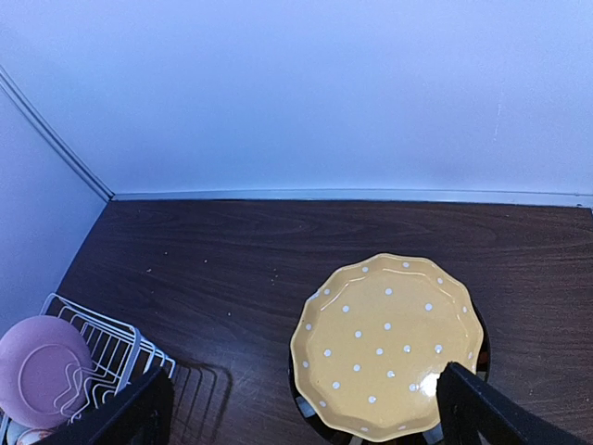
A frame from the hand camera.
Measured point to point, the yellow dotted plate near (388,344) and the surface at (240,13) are 404 mm apart.
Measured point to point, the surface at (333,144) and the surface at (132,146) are 446 mm apart.
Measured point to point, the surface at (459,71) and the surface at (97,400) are 721 mm apart.
